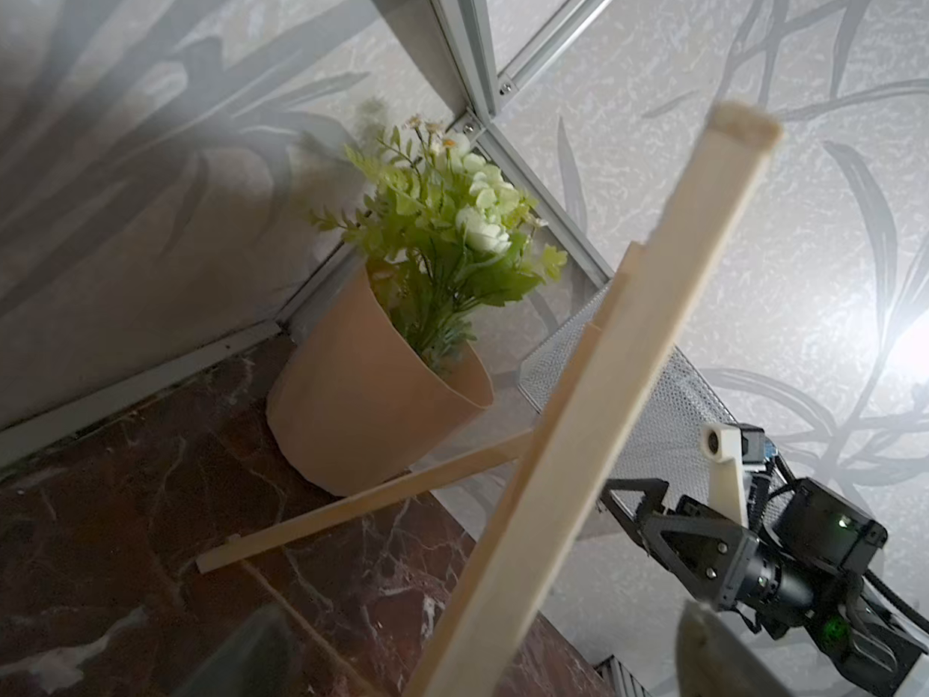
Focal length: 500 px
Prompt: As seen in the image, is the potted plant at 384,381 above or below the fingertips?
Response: Above.

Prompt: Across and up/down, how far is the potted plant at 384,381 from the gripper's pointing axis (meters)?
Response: Left 0.085 meters, then down 0.149 meters.

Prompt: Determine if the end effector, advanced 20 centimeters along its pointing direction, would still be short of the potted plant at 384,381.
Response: Yes.

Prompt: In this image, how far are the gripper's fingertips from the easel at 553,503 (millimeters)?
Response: 45 millimeters.

